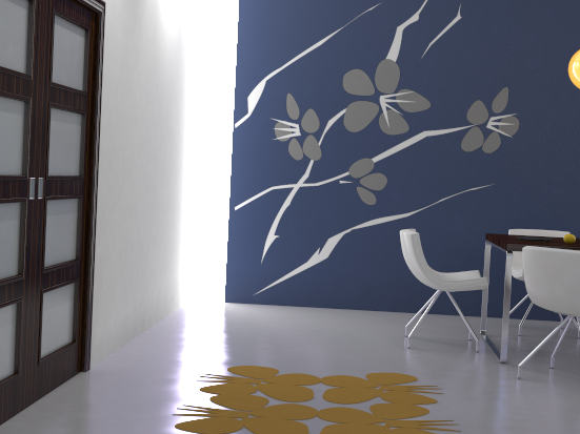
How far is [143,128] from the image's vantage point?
627 centimetres

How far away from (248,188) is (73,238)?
3266 mm

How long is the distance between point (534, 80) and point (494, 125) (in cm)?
52

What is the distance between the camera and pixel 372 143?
8.08 m

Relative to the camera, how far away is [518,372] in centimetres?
555

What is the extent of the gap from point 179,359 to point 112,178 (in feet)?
3.83

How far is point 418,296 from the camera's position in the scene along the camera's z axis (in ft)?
26.6

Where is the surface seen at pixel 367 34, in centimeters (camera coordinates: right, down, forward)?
(68, -158, 804)

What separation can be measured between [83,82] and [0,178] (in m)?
1.23

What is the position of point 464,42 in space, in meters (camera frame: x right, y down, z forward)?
(1.51, -1.51, 7.97)

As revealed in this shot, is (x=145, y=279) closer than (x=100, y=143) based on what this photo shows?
No

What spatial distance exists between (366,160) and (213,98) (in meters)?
1.53

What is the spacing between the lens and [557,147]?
7.94 meters

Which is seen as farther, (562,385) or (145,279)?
(145,279)

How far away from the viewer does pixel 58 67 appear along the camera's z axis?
466 centimetres

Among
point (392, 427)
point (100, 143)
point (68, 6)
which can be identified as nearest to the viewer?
point (392, 427)

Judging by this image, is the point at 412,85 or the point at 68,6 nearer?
the point at 68,6

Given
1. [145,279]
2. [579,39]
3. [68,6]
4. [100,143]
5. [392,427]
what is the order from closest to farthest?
[392,427], [68,6], [100,143], [145,279], [579,39]

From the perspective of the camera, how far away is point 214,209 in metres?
8.53

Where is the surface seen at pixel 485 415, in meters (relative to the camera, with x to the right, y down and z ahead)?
(0.98, 1.00, 4.64)

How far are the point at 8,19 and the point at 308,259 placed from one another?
453 cm

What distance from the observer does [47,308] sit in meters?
4.70

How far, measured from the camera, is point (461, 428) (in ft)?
14.4
